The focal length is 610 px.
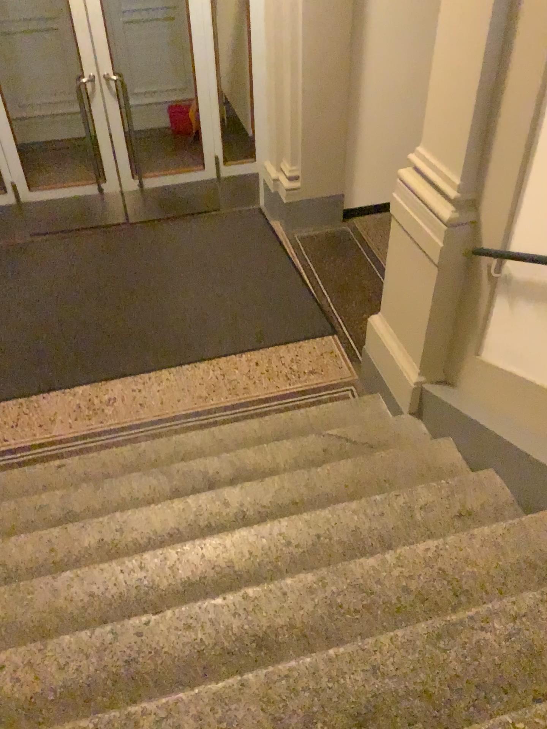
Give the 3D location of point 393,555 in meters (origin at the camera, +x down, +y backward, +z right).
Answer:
(0.68, -2.08, 0.42)

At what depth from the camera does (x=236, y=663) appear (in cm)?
182

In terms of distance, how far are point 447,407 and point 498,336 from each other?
0.43m

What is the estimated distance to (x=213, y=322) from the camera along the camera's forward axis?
4316mm

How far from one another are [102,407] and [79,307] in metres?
1.07

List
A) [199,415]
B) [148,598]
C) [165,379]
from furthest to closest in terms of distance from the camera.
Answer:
[165,379], [199,415], [148,598]

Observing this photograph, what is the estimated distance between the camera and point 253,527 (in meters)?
2.43

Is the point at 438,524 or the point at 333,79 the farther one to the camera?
the point at 333,79

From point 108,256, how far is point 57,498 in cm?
260

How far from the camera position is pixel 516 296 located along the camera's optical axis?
2.46 meters

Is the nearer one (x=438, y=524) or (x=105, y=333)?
(x=438, y=524)

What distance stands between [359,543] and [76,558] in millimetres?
1111

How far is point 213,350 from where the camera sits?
13.5 feet

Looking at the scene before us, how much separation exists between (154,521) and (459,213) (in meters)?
1.84

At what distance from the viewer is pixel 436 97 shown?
99.0 inches

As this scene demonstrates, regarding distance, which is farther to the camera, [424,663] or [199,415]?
[199,415]

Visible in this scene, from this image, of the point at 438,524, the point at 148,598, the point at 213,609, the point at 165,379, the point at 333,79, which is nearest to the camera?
the point at 213,609

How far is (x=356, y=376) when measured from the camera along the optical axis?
12.5 ft

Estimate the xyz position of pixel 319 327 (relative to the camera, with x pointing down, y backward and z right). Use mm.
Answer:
(-205, -4246, 328)

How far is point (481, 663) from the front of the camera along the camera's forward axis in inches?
65.5

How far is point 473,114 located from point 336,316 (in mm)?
2153

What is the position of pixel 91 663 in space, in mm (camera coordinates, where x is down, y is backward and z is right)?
(940, -1854, -555)

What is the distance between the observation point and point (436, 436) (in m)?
2.97
